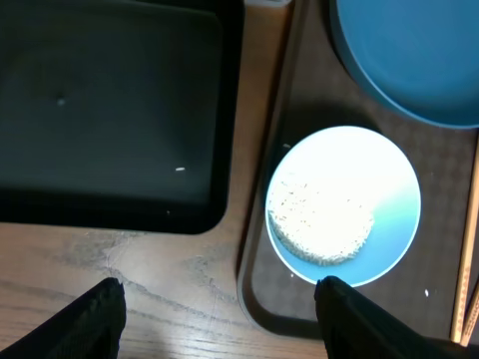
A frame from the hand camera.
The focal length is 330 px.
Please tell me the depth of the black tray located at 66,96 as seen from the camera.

About 254 mm

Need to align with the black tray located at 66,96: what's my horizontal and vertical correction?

Left 119 mm and up 20 mm

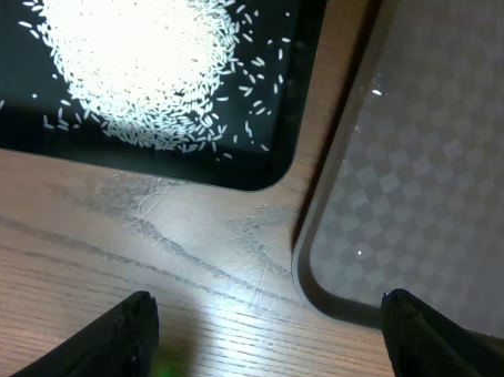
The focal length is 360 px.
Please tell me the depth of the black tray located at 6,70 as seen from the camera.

About 218 mm

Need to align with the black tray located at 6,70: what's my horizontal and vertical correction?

Left 159 mm and up 38 mm

